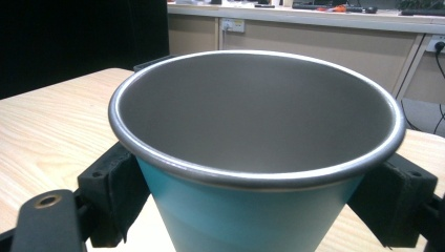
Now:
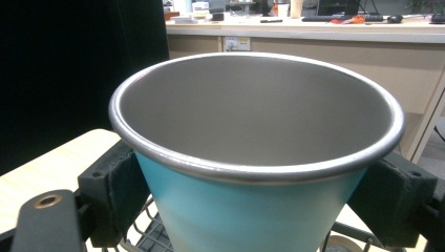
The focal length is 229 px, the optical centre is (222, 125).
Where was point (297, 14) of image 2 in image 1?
[289, 3]
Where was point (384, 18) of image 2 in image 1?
[363, 9]
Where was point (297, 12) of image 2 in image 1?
[289, 2]
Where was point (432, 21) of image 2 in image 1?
[401, 13]
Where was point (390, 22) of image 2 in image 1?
[367, 12]
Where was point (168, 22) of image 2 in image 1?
[169, 3]
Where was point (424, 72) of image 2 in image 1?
[392, 58]
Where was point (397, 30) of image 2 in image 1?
[372, 19]
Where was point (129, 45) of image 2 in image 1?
[133, 18]
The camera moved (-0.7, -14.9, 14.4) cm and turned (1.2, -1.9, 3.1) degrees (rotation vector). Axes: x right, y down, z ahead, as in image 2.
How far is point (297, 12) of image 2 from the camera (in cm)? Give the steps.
In image 1: (289, 2)
Lens distortion: small
With the camera's turn undone = (289, 2) rotated by (-1.2, 1.9, -3.1) degrees = (290, 3)
Shift in y = 3 − 12 = -9 px, too small to triangulate
Depth ≈ 158.5 cm
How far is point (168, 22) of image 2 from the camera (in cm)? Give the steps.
In image 1: (169, 3)
Lens distortion: small
With the camera's turn undone = (169, 3) rotated by (-1.2, 1.9, -3.1) degrees = (171, 13)
Shift in y = 13 − 22 = -9 px, too small to triangulate
Depth ≈ 172.5 cm
